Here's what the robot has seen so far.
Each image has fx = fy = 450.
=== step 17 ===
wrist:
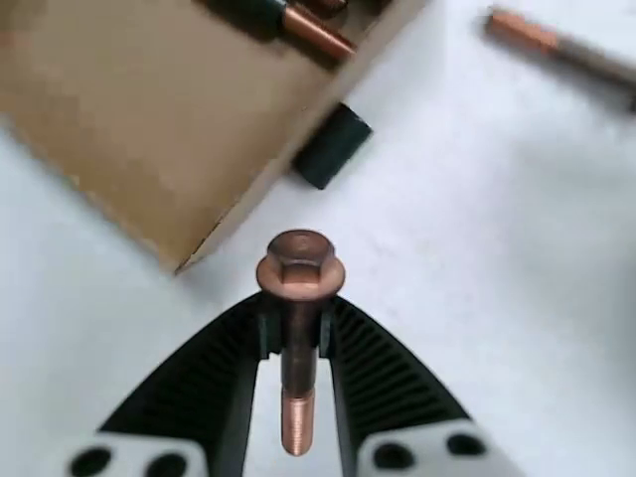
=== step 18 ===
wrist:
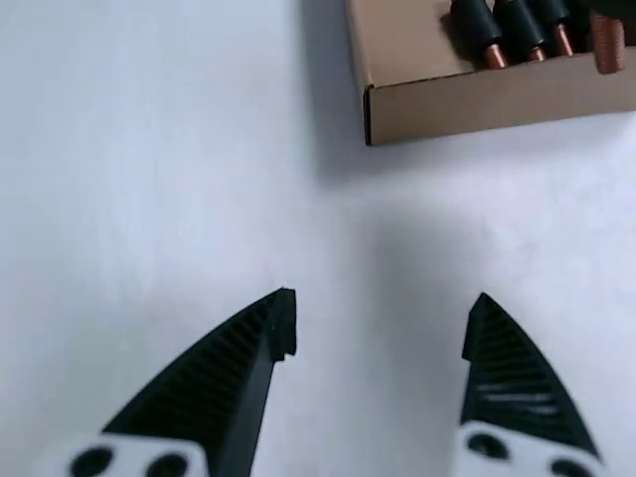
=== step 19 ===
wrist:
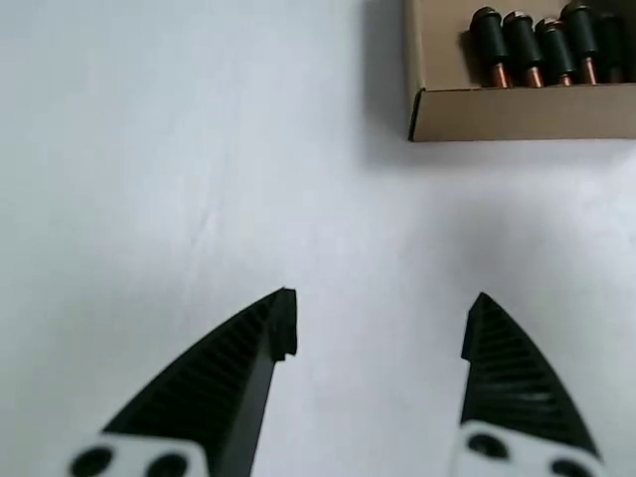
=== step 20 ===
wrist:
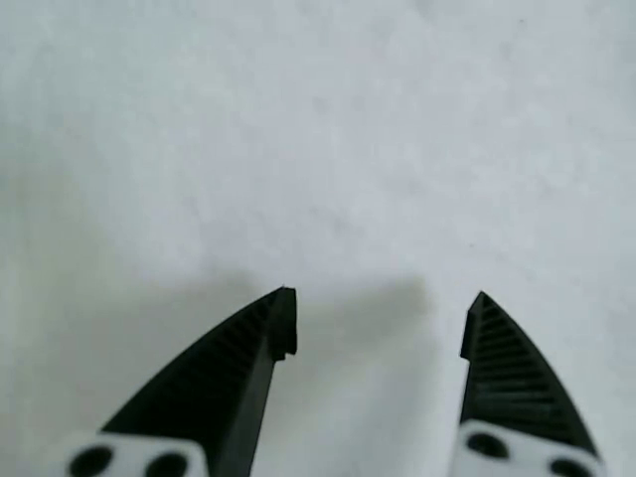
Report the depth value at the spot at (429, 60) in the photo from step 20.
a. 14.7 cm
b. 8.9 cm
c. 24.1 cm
a. 14.7 cm
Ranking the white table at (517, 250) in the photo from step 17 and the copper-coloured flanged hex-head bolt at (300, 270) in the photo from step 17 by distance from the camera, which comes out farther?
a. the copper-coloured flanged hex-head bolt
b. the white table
b. the white table
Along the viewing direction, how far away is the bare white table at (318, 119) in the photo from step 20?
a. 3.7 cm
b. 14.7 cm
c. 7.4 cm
b. 14.7 cm
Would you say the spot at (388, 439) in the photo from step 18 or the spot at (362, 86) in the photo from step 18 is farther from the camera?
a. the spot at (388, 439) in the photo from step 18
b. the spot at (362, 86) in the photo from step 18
b. the spot at (362, 86) in the photo from step 18
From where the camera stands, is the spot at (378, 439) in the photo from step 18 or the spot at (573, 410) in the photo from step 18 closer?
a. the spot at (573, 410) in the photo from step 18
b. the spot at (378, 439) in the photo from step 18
a. the spot at (573, 410) in the photo from step 18
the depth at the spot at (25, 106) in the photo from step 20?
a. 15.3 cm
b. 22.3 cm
a. 15.3 cm
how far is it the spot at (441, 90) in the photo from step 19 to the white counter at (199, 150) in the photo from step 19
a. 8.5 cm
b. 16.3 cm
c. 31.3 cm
b. 16.3 cm
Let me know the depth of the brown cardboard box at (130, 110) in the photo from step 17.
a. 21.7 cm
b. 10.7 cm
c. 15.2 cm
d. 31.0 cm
a. 21.7 cm
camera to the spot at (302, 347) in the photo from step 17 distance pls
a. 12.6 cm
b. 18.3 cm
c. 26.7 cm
a. 12.6 cm
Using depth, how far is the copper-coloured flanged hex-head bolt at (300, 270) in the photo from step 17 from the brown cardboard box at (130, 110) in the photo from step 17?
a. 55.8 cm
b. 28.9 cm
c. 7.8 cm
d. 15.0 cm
d. 15.0 cm
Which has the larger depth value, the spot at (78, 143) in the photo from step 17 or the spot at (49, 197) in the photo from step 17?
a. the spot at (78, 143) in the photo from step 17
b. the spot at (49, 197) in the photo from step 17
b. the spot at (49, 197) in the photo from step 17
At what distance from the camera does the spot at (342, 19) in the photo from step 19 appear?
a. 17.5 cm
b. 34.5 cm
b. 34.5 cm
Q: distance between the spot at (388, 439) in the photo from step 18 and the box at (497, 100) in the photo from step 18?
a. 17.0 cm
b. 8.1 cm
a. 17.0 cm
